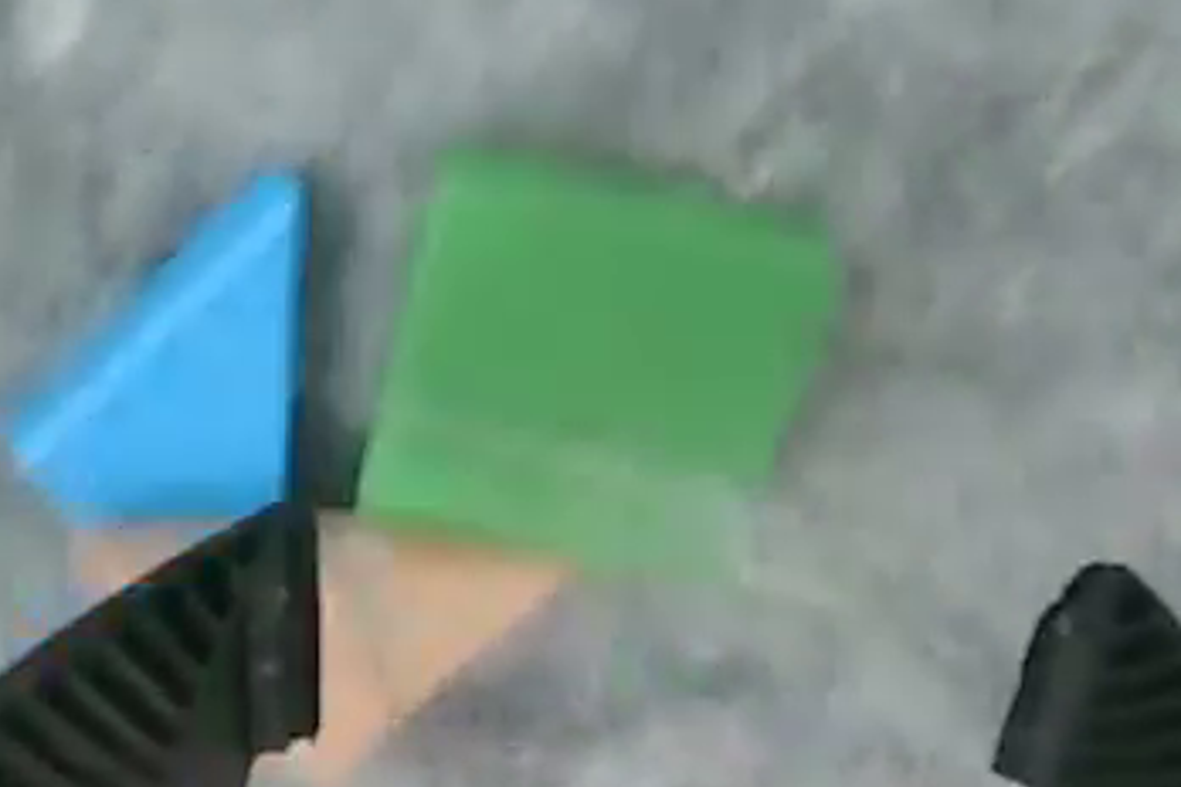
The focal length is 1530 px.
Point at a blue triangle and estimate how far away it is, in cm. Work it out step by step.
Position in the image: (178, 381)
Edges: (137, 297), (298, 457)
Size in the image = √((298 − 137)² + (457 − 297)²) = 227 px
Real size ≈ 2.1 cm
Depth = focal length × real size ÷ size in the image = 1530 × 2.1 ÷ 227 = 14.2 cm
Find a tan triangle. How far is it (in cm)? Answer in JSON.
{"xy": [415, 632], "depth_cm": 14.3}
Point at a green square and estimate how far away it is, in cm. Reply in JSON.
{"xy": [595, 347], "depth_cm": 13.2}
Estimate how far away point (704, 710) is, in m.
0.16
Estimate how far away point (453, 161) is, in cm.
12.8
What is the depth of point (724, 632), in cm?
15.3
